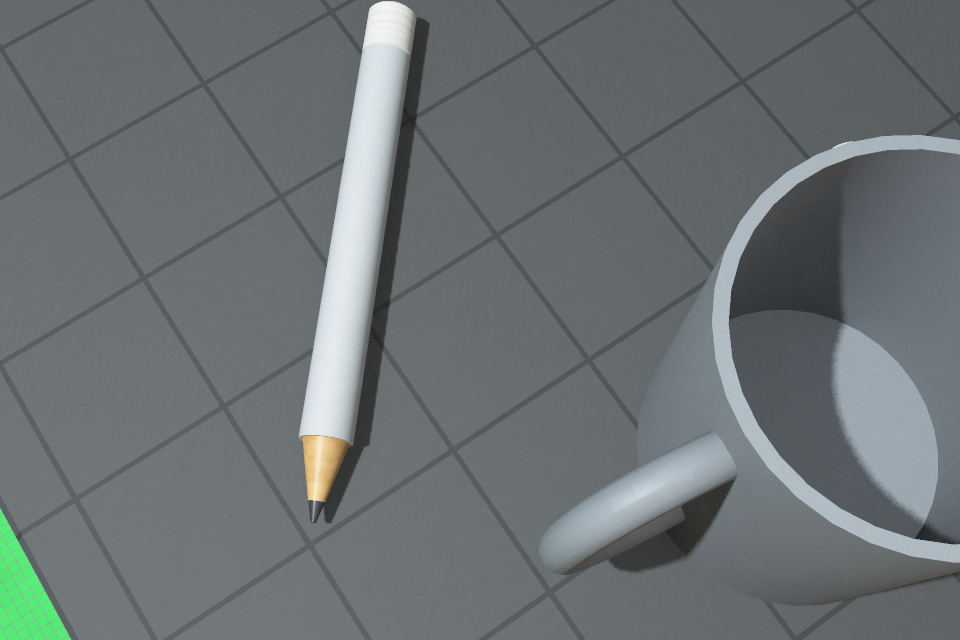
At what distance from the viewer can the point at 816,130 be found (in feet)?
1.05

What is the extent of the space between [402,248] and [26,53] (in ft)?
0.42

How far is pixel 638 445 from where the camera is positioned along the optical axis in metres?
0.29

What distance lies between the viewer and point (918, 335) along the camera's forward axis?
277mm

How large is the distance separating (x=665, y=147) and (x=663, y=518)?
0.11 m

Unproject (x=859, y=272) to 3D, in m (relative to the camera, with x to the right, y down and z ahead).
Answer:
(0.092, -0.011, 0.268)

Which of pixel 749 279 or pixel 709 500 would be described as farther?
pixel 749 279

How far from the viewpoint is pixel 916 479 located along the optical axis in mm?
284

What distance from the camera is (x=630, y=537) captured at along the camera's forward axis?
0.838 ft

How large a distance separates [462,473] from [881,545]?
0.12m

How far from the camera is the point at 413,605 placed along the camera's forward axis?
0.28 meters

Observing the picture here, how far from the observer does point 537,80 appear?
32.5 cm

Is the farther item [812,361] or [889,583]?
[812,361]

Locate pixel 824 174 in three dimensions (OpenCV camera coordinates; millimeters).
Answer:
(66, -28, 213)

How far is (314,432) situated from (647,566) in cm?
9.0

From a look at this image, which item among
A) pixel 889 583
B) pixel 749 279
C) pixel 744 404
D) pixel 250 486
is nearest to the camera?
pixel 744 404

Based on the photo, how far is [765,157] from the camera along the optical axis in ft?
1.04
